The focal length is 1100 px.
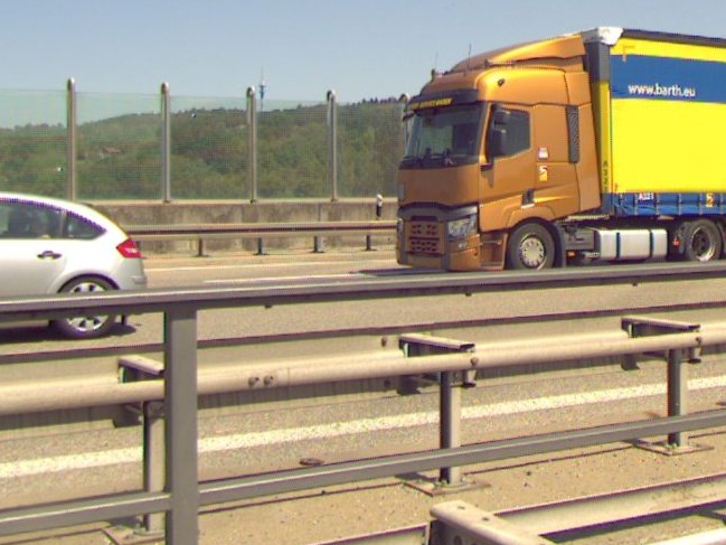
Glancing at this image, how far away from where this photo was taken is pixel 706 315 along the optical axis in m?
6.03

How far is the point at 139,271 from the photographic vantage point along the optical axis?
11237 mm

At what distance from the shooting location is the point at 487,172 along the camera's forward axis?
19.6m

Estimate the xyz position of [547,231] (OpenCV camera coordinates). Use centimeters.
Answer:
(312, -68, 1839)

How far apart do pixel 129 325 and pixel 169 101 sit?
13.3m

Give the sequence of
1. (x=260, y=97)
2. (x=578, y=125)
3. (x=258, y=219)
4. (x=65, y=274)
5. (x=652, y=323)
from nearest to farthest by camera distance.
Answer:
1. (x=652, y=323)
2. (x=65, y=274)
3. (x=258, y=219)
4. (x=578, y=125)
5. (x=260, y=97)

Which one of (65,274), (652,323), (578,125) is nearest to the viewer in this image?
(652,323)

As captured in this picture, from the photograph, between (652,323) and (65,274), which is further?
(65,274)

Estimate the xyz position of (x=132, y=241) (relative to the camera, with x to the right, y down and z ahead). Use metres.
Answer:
(-2.28, -0.31, 11.18)

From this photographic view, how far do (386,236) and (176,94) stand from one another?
19.4ft

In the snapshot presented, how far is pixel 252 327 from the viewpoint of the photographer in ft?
36.1

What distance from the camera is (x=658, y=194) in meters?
19.2

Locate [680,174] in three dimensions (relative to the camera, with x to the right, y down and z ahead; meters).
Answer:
(5.72, -1.69, 19.43)

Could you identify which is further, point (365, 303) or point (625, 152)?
point (625, 152)

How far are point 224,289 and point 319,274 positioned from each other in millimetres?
1171

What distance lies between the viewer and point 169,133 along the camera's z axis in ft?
78.6

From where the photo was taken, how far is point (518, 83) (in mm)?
19261

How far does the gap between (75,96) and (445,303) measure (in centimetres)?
1274

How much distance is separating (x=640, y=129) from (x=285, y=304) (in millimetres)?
9451

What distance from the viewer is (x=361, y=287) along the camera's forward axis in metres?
15.3

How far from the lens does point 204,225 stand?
11.6 metres

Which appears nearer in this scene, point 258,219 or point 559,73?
point 258,219

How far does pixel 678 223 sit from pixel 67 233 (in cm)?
1211
